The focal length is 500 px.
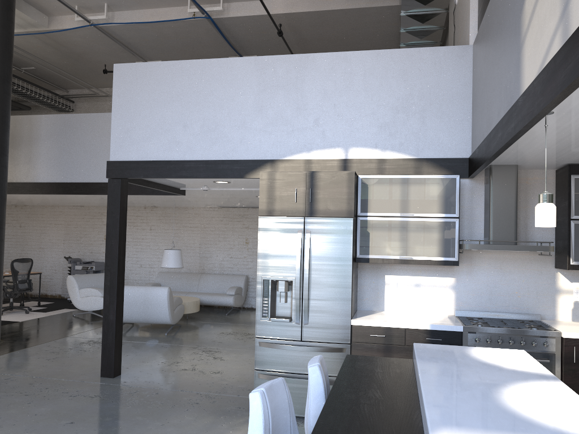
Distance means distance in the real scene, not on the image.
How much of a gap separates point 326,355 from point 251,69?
3.02 meters

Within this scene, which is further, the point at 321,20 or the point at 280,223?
the point at 321,20

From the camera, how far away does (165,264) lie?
950cm

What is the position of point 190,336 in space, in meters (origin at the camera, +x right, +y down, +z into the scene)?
(-1.57, 1.78, 7.96)

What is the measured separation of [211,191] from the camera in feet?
25.1

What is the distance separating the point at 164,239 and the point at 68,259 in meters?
2.33

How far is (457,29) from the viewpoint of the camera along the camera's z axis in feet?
19.4

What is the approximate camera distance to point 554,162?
4286 mm

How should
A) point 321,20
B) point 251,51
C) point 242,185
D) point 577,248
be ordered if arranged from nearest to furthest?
point 577,248
point 242,185
point 321,20
point 251,51

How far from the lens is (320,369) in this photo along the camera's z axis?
98.1 inches

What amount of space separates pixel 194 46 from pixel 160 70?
4286 mm

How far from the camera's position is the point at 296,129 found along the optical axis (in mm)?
5177

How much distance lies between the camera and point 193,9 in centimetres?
798

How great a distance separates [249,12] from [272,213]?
4898mm

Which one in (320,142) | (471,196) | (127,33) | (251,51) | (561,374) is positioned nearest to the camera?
(561,374)

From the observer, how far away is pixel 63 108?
1205 centimetres

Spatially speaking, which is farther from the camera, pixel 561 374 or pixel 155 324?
pixel 155 324

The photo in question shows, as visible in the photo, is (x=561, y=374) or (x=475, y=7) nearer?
(x=561, y=374)

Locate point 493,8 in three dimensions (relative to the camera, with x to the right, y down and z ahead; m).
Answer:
(1.55, -1.63, 3.79)

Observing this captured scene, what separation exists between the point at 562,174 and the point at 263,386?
364cm

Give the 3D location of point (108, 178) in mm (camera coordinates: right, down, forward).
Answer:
(-2016, -519, 5594)

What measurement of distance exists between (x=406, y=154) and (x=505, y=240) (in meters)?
1.23

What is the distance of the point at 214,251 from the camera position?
11526 mm
